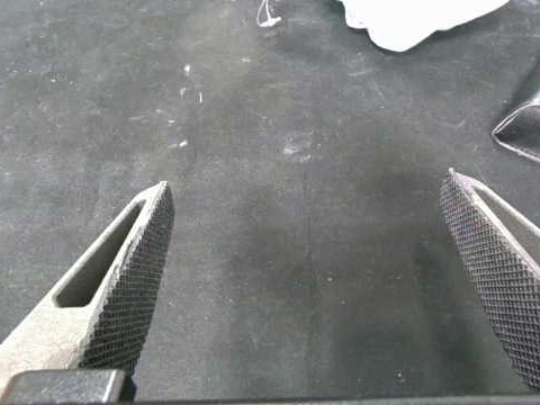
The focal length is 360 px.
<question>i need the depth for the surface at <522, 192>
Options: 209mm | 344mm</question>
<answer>209mm</answer>
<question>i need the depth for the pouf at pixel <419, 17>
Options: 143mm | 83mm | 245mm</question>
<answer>245mm</answer>
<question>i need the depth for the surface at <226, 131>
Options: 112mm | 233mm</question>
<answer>233mm</answer>
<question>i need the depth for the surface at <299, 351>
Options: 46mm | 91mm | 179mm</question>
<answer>179mm</answer>
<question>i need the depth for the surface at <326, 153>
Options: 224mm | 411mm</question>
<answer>224mm</answer>
